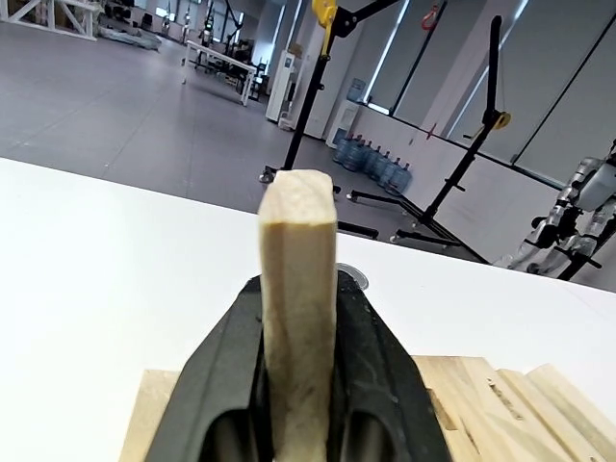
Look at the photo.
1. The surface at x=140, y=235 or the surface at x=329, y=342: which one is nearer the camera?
the surface at x=329, y=342
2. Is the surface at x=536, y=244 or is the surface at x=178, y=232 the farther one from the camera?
the surface at x=536, y=244
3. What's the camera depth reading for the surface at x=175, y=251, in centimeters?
32.4 centimetres
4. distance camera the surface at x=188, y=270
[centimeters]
30.6 centimetres
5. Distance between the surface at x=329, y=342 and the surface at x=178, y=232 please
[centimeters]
33.8 centimetres
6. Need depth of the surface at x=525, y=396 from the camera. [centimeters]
29.7 centimetres
